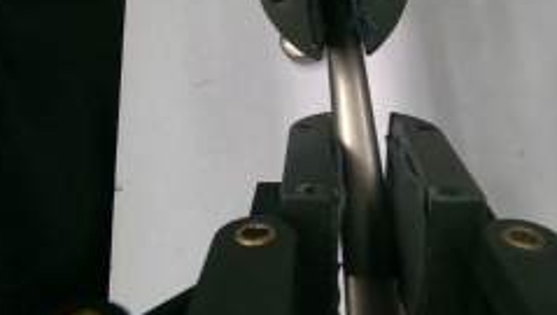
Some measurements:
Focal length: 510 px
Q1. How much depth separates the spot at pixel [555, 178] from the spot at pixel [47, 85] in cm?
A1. 9.9 cm

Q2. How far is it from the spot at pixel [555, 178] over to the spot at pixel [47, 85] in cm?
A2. 22.0 cm

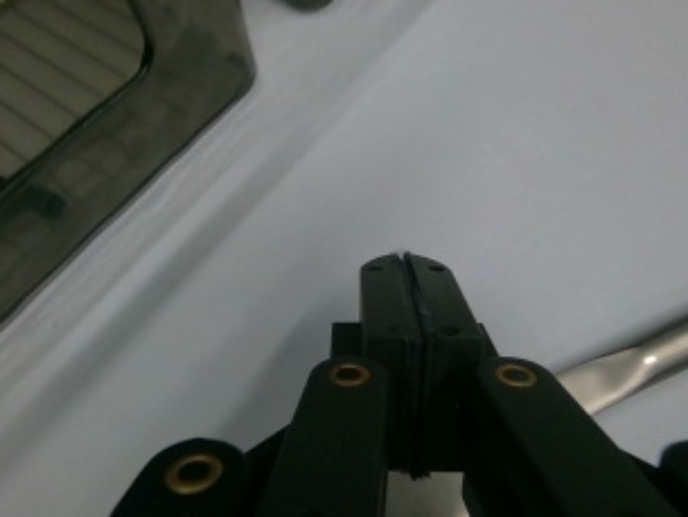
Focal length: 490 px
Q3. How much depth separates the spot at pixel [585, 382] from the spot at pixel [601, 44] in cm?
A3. 4.8 cm

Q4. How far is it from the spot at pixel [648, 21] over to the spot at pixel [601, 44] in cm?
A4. 2.1 cm

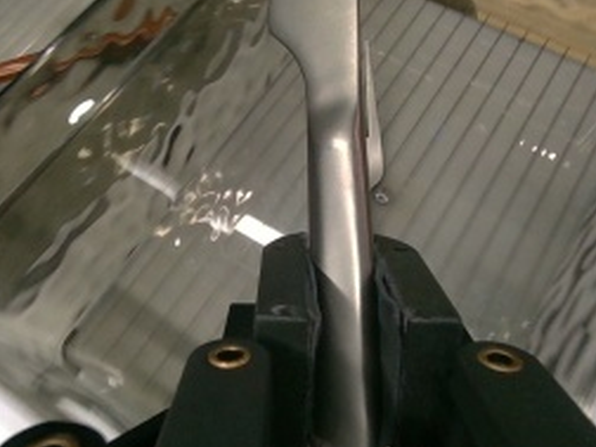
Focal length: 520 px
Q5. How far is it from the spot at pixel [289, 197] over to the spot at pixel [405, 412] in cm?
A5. 15.1 cm

